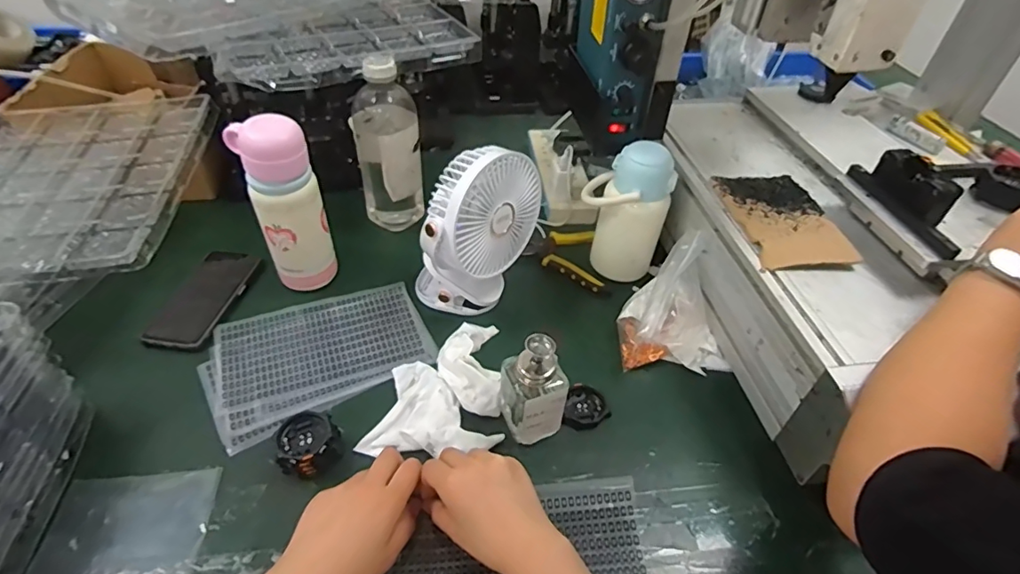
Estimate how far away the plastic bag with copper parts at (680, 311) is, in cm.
60.8
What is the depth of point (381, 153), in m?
0.663
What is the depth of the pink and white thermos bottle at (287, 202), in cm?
61.0
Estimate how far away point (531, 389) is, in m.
0.480
